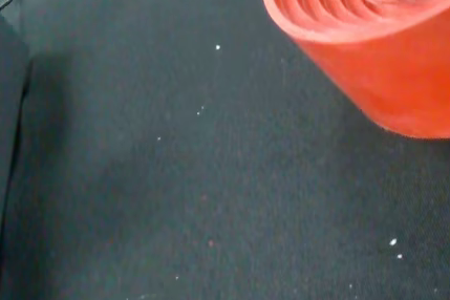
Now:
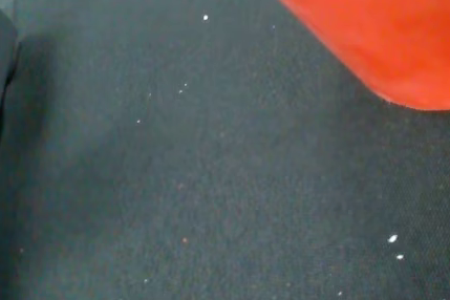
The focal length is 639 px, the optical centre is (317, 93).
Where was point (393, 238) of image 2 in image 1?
[394, 242]
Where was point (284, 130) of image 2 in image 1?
[297, 151]
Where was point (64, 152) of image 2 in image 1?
[87, 164]
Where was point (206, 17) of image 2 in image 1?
[218, 47]
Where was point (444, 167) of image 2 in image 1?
[433, 185]
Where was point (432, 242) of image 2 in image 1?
[425, 245]
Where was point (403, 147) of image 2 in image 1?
[400, 168]
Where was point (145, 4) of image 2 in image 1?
[158, 31]
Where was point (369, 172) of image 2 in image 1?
[372, 188]
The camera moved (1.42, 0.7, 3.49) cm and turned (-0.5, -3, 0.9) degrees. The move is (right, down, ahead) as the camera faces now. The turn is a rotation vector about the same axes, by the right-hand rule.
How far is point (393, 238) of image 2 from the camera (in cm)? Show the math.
Same point in image 1: (394, 242)
Lens distortion: small
With the camera's turn undone = (394, 242) rotated by (0.5, 3, -0.9) degrees = (430, 236)
Disparity in x = 430 − 393 = 37 px
Pixels from centre = 430 − 317 = 113 px
Depth = (focal length × move right − pixels from centre × move ahead) / disparity = (639 × 1.42 − 113 × 3.49) / 37 = (907.38 − 394.37) / 37 = 513.01 / 37 = 13.9 cm
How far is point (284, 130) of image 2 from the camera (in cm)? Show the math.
Same point in image 1: (297, 151)
Lens distortion: small
With the camera's turn undone = (297, 151) rotated by (0.5, 3, -0.9) degrees = (331, 145)
Disparity in x = 331 − 284 = 47 px
Pixels from centre = 331 − 317 = 14 px
Depth = (focal length × move right − pixels from centre × move ahead) / disparity = (639 × 1.42 − 14 × 3.49) / 47 = (907.38 − 48.86) / 47 = 858.52 / 47 = 18.3 cm
